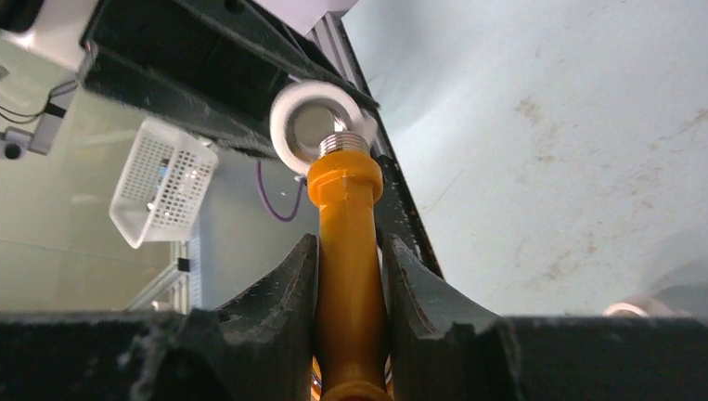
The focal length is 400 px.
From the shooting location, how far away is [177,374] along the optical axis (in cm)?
3.9

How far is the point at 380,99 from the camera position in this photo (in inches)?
22.98

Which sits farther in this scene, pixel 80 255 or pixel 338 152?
pixel 80 255

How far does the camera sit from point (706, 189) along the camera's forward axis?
306 mm

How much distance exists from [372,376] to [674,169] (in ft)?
1.142

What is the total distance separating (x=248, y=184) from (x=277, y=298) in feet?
2.295

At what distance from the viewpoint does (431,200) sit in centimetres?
47.5

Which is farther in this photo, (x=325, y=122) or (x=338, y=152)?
(x=325, y=122)

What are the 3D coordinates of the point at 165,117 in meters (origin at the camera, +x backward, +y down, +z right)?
(-0.189, -0.040, -0.090)

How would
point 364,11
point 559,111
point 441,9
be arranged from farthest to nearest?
1. point 364,11
2. point 441,9
3. point 559,111

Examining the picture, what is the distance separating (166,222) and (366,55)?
1.685 feet

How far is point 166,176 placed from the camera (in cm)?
77.3

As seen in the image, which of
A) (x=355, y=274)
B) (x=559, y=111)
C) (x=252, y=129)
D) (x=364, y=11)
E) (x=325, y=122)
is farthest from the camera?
(x=364, y=11)

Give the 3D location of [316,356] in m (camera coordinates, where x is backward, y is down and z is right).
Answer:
(-0.106, 0.041, -0.010)

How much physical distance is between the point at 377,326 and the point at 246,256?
0.620 m

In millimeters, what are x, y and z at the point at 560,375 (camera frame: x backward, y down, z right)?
(-31, 13, 16)

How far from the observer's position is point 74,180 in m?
1.324

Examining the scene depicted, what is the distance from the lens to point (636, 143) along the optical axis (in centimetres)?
34.7

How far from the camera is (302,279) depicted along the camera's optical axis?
0.099m

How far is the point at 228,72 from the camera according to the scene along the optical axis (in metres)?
0.219

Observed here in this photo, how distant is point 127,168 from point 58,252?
0.723 meters

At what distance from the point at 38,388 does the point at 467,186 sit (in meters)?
0.445
